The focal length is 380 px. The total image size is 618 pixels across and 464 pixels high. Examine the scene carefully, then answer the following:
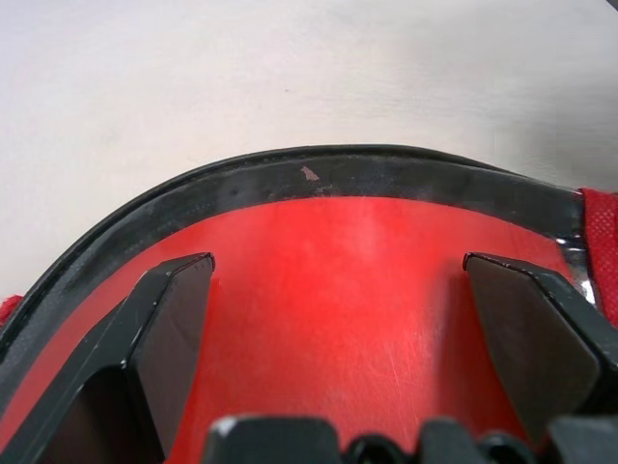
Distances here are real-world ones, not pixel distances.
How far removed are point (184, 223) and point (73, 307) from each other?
0.04 metres

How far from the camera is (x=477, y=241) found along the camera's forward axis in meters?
0.11

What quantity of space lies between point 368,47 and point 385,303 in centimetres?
17.6

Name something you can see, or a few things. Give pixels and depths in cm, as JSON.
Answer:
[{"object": "table tennis paddle", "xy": [348, 309], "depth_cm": 10.3}]

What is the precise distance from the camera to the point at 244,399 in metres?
0.09

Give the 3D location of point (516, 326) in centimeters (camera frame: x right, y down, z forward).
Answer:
(4.4, 1.9, 7.9)

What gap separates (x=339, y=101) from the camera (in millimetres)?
191

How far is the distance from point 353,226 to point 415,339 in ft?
0.13

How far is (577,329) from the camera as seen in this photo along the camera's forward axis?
6.3cm

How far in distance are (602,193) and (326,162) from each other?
0.08 metres

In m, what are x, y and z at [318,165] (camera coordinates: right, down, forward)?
(0.003, -0.023, 0.129)

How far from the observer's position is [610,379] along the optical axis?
57mm

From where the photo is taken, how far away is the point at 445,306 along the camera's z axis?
0.10 metres

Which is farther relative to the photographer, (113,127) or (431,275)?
(113,127)

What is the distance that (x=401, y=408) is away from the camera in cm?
8.8

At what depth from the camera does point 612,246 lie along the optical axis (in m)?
0.10

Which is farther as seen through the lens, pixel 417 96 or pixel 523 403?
pixel 417 96

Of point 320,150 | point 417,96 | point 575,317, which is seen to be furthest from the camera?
point 417,96
